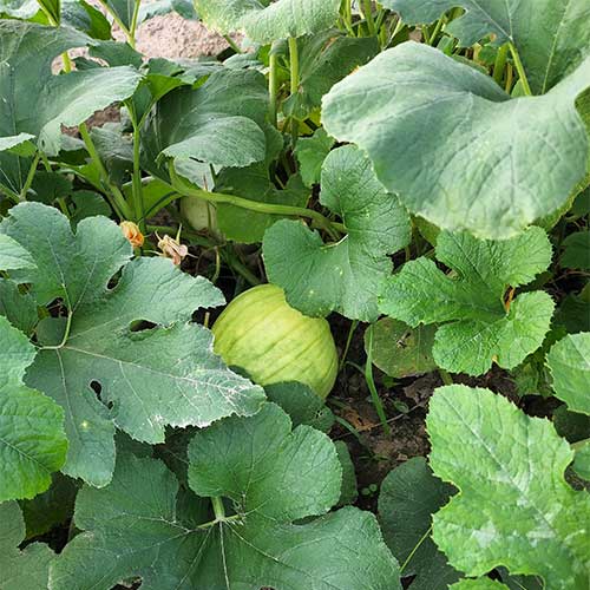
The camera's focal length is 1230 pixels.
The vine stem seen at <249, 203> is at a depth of 5.9 feet.
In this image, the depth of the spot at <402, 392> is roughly 6.1 feet.
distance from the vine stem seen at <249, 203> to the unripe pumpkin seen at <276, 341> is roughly 0.7 feet
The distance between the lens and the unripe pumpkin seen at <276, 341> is 5.7 feet.
